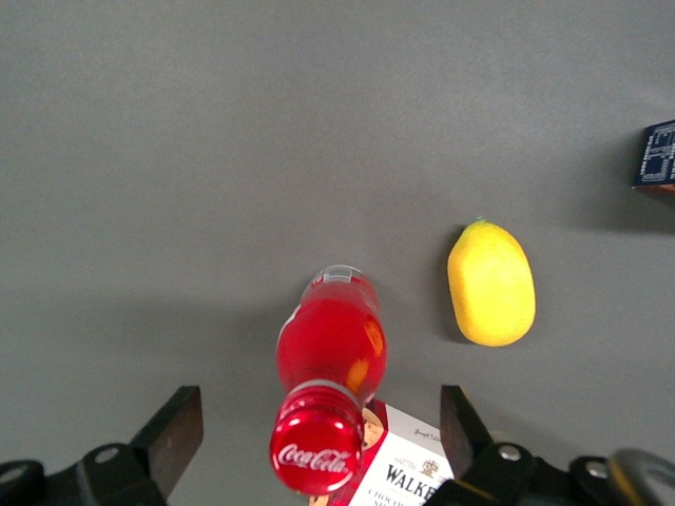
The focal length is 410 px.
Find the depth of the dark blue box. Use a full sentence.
Looking through the camera, the dark blue box is about 0.256 m away.
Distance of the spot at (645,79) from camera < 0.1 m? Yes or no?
No.
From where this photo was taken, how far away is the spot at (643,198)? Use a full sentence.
As far as I can tell, the spot at (643,198) is 0.272 m from the camera.
